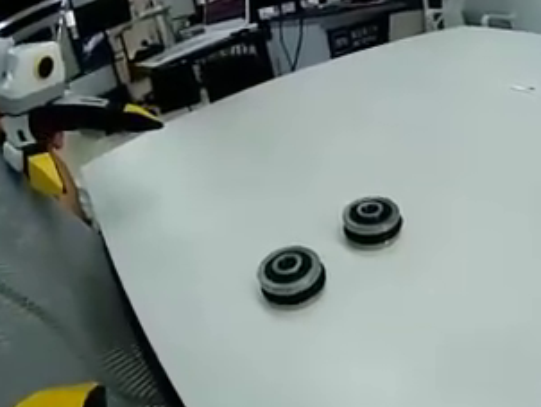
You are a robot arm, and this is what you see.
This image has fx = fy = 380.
Estimate depth: the point at <20, 221>.
I'd estimate 266mm.
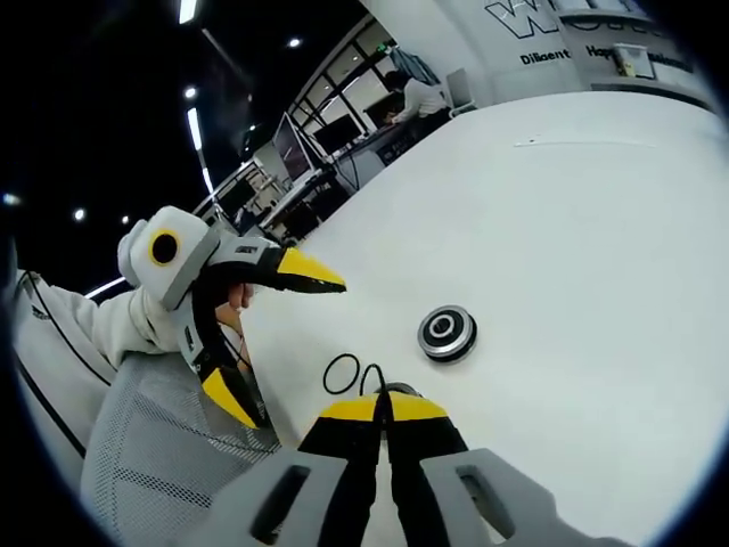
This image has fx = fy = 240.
Estimate depth: the point at <376, 148>.
I'd estimate 1913mm.
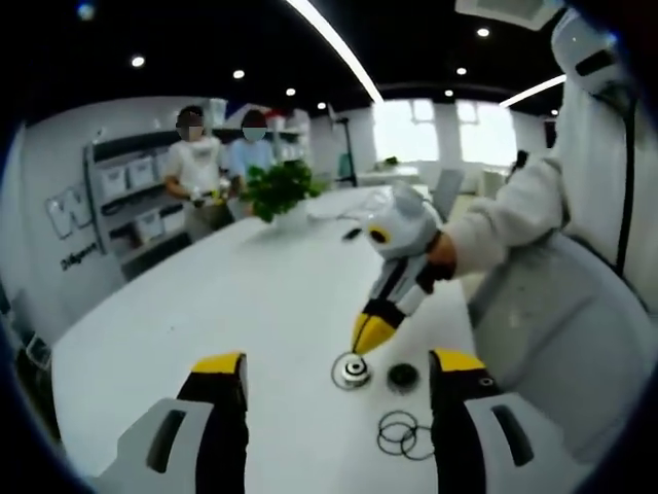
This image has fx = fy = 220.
Estimate depth: the point at <321, 274>.
I'd estimate 550mm.
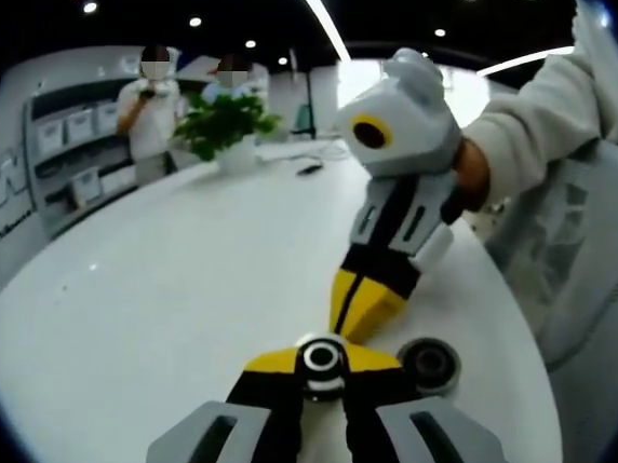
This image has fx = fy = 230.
Estimate depth: the point at <475, 81>.
I'd estimate 3222mm.
